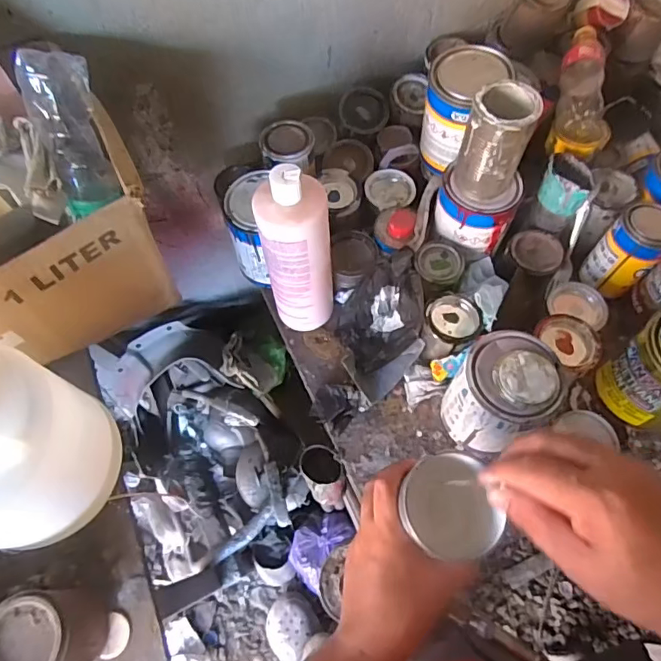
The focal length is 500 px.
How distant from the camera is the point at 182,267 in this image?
99.9cm

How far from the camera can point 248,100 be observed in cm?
71.0

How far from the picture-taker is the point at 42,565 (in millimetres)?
488

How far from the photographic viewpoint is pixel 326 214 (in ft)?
1.737

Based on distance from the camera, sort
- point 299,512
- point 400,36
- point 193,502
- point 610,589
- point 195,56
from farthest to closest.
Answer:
point 299,512 → point 193,502 → point 400,36 → point 195,56 → point 610,589

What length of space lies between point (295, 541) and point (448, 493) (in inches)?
31.55

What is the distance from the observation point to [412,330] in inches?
25.21

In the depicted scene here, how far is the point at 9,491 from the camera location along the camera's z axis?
1.158 ft

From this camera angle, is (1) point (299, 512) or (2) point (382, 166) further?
(1) point (299, 512)

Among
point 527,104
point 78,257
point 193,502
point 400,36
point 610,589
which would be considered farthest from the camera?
point 193,502

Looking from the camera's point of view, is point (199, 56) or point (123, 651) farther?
point (199, 56)

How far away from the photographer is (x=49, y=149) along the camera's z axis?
0.448 m

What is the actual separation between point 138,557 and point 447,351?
0.412 m

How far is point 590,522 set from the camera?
27.2 centimetres

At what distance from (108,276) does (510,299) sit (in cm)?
51.4

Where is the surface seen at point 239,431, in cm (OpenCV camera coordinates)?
(-19.6, 21.9, 107.8)

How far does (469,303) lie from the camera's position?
62.9cm

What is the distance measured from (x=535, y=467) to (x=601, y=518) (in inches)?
1.62

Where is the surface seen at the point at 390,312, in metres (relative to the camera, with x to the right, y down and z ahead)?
(0.080, -0.025, 0.670)

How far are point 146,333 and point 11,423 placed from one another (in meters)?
0.704

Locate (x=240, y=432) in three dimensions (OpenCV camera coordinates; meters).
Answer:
(-0.195, 0.221, 1.078)

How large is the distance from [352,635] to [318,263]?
0.368 metres

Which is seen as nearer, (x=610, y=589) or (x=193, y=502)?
(x=610, y=589)
